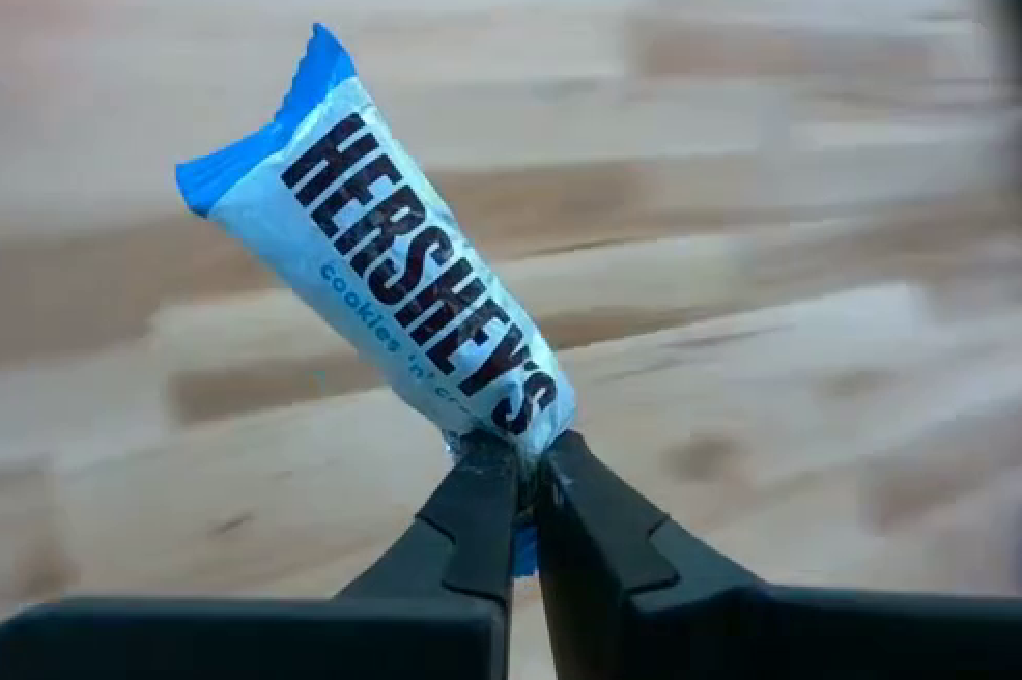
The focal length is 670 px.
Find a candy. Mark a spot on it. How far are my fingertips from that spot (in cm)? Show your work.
Where the fingertips would meet: at (524, 469), depth ~ 11.0 cm
Candy: at (314, 189), depth ~ 9.5 cm
Ahead = object depth - fingertip depth = 9.5 - 11.0 = -1.5 cm
Right of the fingertips ~ -3.1 cm
Down from the fingertips ~ -4.2 cm
Distance = sqrt(ahead**2 + right**2 + down**2) = sqrt((-1.5)**2 + (-3.1)**2 + (-4.2)**2) = 5.4 cm
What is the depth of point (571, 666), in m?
0.080
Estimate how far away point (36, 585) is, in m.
0.210
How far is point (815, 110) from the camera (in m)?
0.398
